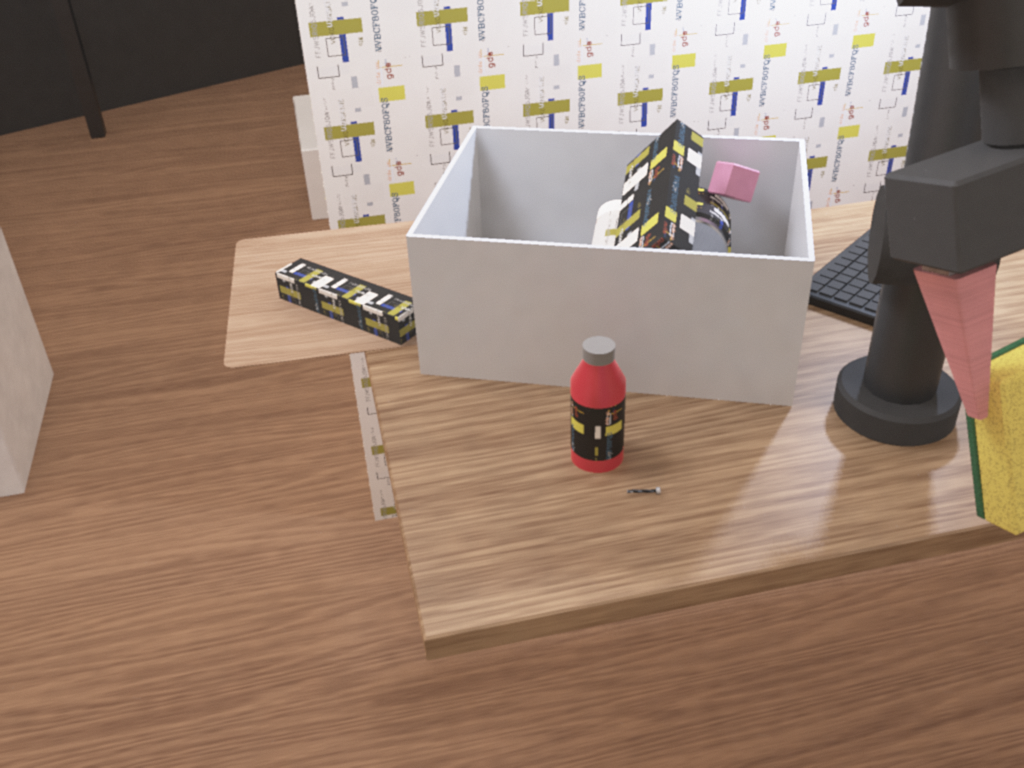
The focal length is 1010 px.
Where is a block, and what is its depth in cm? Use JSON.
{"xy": [733, 181], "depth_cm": 116.5}
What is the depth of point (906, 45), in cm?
171.1
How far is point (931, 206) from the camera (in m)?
0.523
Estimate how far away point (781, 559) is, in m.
0.877
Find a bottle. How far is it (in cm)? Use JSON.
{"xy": [598, 408], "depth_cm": 93.4}
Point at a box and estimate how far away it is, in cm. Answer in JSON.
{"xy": [662, 192], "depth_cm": 104.2}
